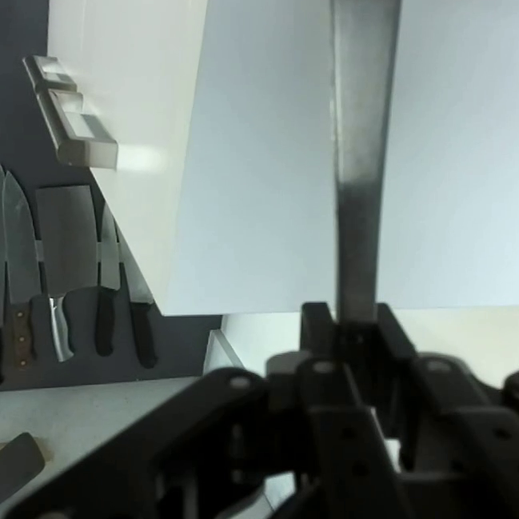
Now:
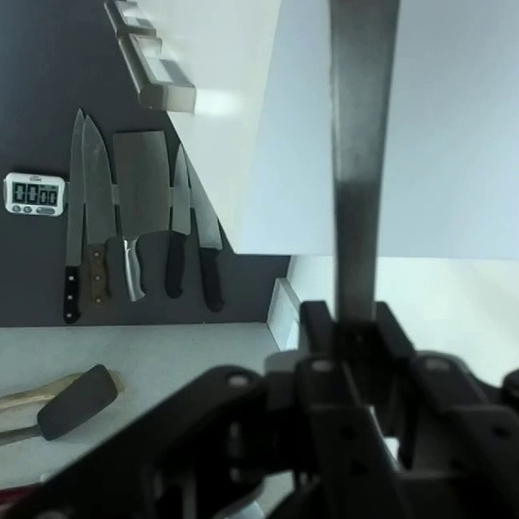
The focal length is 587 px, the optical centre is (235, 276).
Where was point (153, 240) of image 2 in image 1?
[80, 296]
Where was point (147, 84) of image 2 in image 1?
[66, 140]
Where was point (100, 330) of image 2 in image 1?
[25, 395]
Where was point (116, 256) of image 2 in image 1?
[41, 315]
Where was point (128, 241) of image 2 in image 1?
[54, 298]
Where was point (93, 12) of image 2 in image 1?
[11, 66]
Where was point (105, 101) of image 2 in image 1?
[26, 156]
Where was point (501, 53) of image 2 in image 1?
[421, 107]
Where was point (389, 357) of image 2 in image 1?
on the gripper
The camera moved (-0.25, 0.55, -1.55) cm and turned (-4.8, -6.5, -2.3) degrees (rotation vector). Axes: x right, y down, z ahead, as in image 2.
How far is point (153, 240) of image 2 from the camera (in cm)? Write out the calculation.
Match in image 1: (80, 296)
Lens distortion: small
With the camera's turn undone = (80, 296) rotated by (4.8, 6.5, 2.3) degrees = (150, 242)
Parallax in x = 150 − 153 = -3 px, too small to triangulate
Depth ≈ 98.8 cm
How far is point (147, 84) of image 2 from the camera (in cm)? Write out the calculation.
Match in image 1: (66, 140)
Lens distortion: small
With the camera's turn undone = (66, 140) rotated by (4.8, 6.5, 2.3) degrees = (140, 86)
Parallax in x = 140 − 147 = -7 px, too small to triangulate
Depth ≈ 39.0 cm
